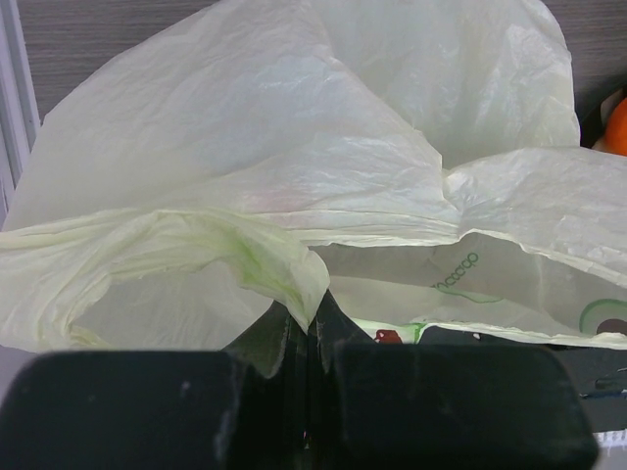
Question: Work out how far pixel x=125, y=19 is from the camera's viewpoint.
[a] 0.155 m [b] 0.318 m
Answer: [b] 0.318 m

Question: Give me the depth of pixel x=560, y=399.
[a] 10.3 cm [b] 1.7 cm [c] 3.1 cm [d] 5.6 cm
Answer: [c] 3.1 cm

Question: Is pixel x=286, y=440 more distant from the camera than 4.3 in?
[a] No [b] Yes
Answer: [a] No

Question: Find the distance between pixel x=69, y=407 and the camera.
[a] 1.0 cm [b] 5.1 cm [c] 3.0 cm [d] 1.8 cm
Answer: [c] 3.0 cm

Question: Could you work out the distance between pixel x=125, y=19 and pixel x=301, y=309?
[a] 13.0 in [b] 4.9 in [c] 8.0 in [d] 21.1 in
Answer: [a] 13.0 in

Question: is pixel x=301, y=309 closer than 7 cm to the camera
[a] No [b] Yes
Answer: [a] No

